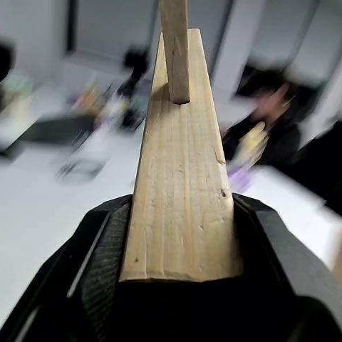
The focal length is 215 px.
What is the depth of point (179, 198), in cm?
8.5
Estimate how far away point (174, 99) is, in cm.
12.2
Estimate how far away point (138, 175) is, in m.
0.094
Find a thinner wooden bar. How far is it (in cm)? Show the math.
Pixel: (174, 50)
Edge pixels: (165, 52), (188, 51)
Apparent size = sqrt((188 - 165)**2 + (52 - 51)**2) = 23 px
True size ~ 1.1 cm
Depth = focal length * true size / apparent size = 215 * 1.1 / 23 = 10.3 cm
